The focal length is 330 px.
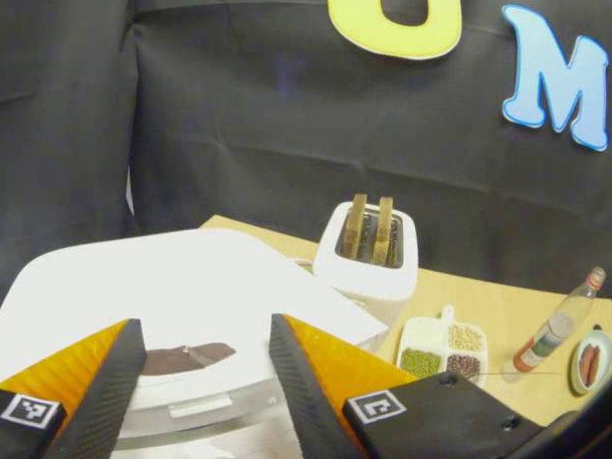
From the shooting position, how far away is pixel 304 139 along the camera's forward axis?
62.3cm

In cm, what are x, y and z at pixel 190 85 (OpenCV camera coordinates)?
(-23.8, -35.8, 60.2)

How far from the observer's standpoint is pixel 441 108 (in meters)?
0.538

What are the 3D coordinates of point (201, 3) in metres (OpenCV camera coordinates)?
(-0.180, -0.542, 0.495)

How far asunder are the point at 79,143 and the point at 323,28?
0.557m

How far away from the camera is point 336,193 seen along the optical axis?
0.669 metres

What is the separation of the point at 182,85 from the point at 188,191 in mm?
295

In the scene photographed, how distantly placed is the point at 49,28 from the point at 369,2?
2.014 feet

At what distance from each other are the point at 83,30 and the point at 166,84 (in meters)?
0.246

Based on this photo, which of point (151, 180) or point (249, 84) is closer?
point (249, 84)

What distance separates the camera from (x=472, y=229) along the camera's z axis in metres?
0.635

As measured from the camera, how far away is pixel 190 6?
1.638 feet

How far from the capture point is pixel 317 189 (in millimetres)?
672

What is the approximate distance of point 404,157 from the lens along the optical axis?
0.601 meters

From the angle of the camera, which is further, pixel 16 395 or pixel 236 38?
pixel 236 38

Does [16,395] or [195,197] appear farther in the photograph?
[195,197]

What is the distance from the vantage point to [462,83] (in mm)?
502
